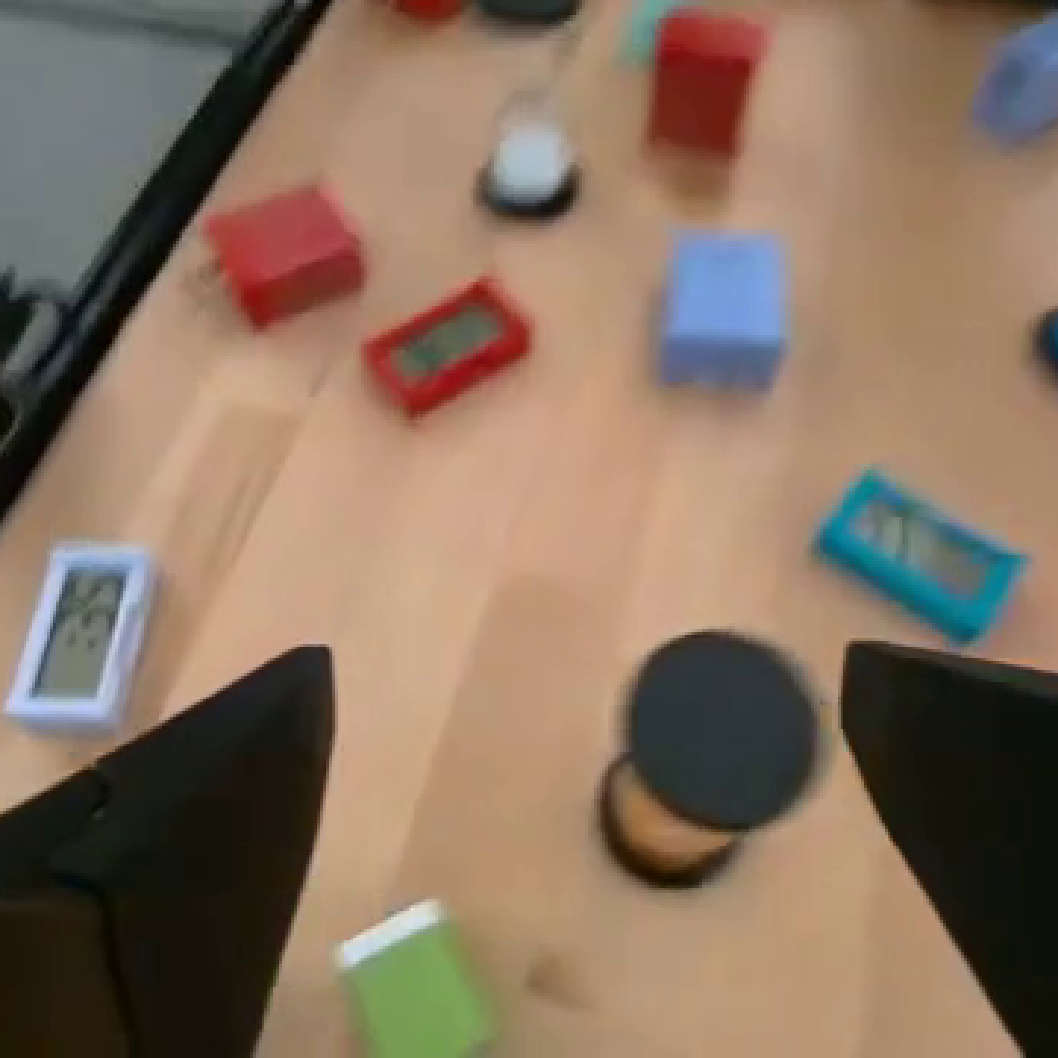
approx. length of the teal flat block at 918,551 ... 2.5 inches.
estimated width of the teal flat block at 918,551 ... 1.4 inches.
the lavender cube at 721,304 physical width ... 1.9 inches.
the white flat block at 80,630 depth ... 12.8 inches.
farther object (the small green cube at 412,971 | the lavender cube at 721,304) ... The lavender cube.
